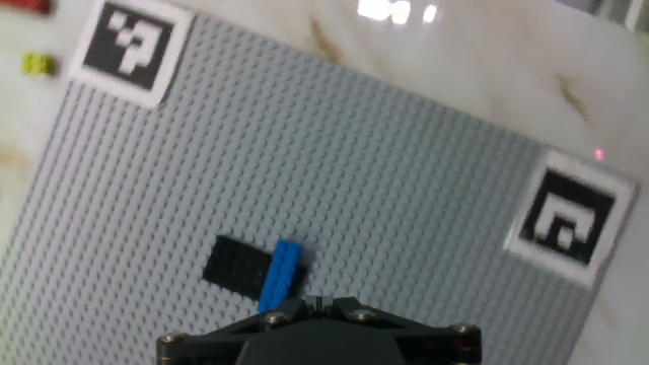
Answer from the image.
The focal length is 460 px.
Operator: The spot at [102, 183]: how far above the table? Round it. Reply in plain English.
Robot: It's 0 in up.
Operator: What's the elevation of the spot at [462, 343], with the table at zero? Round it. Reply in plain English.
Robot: Its height is 7 in.
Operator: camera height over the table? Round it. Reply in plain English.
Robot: The camera is at 12 in.
